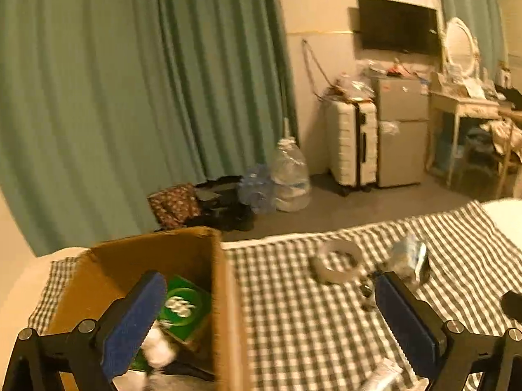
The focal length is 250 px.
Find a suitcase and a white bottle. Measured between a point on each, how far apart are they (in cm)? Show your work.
Suitcase: pixel (352, 129), depth ≈ 146.0 cm
White bottle: pixel (290, 175), depth ≈ 148.5 cm
Difference across the image ≈ 48.4 cm
Depth difference = 148.5 - 146.0 = 2.5 cm
Straight-line distance = √(difference across the image² + depth difference²) = √(48.4² + 2.5²) = 48.5 cm
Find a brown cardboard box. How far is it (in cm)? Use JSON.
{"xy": [109, 270], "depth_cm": 32.9}
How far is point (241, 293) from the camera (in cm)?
38.2
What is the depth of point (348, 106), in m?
1.395
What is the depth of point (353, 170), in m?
1.603
